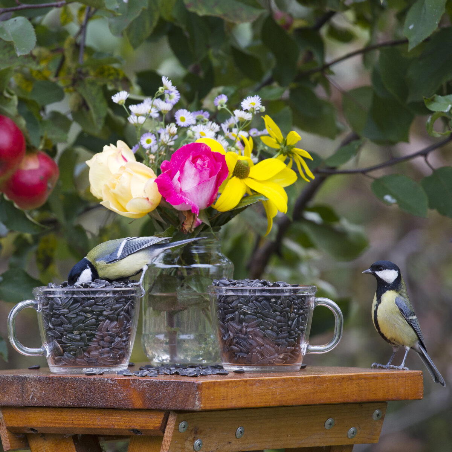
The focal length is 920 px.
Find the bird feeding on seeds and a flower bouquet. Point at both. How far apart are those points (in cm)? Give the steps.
Bird feeding on seeds: at (120, 258), depth ≈ 89.7 cm
Flower bouquet: at (192, 200), depth ≈ 86.4 cm
Gap in the image plane ≈ 9.1 cm
Depth gap = 89.7 − 86.4 = 3.3 cm
Total distance = √(gap in the image plane² + depth gap²) = √(9.1² + 3.3²) = 9.7 cm
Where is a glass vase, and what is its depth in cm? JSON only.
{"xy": [183, 303], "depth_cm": 92.7}
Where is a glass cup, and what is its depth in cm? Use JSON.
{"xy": [82, 327], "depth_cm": 83.7}
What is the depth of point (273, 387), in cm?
78.7
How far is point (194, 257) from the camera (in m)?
0.946
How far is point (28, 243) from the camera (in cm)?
121.9
